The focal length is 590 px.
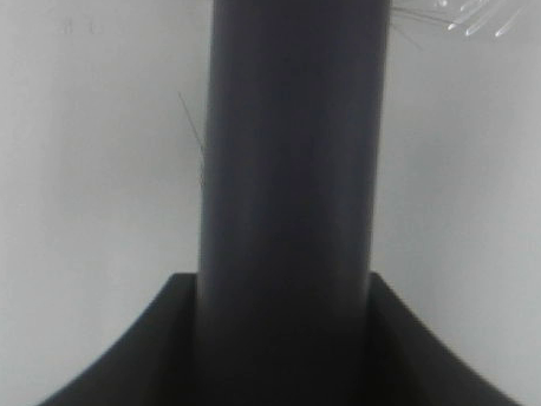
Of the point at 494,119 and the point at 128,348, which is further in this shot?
the point at 494,119

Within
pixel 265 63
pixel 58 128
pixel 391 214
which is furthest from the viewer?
pixel 391 214

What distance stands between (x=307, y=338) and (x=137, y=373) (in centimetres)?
2.7

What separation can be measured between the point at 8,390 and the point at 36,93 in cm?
10.5

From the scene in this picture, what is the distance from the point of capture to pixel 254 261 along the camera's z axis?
3.61 inches

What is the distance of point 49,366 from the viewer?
0.22 metres

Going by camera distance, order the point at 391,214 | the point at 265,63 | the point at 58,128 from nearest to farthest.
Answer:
the point at 265,63 → the point at 58,128 → the point at 391,214

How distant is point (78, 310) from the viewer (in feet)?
0.70

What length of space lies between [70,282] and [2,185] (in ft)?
0.13

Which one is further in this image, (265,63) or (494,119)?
(494,119)

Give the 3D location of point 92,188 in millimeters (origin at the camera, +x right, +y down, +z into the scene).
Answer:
(-61, -5, 205)

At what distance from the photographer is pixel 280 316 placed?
92 mm

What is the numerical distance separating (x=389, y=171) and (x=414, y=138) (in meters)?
0.02

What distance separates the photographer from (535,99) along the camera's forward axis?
0.790ft

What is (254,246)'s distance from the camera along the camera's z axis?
9.1 cm

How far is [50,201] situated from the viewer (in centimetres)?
20.2

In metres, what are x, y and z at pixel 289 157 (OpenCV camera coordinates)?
(0.003, -0.007, 0.089)

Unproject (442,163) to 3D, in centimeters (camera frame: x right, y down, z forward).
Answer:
(6.9, -1.6, 23.7)

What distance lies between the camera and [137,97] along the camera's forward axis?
201 millimetres

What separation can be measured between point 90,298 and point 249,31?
6.00 inches

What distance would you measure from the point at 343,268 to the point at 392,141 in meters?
0.14

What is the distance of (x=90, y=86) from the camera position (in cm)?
19.6

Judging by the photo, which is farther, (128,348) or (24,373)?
(24,373)
